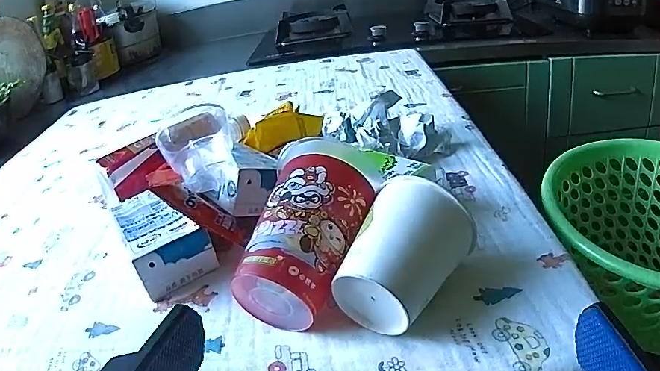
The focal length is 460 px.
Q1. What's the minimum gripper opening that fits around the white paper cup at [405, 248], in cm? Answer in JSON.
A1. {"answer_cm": 6}

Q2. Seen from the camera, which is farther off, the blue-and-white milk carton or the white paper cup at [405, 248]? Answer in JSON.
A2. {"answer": "blue-and-white milk carton"}

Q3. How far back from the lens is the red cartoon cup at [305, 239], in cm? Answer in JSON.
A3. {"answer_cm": 27}

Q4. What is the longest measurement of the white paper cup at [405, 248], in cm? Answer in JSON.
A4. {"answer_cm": 10}

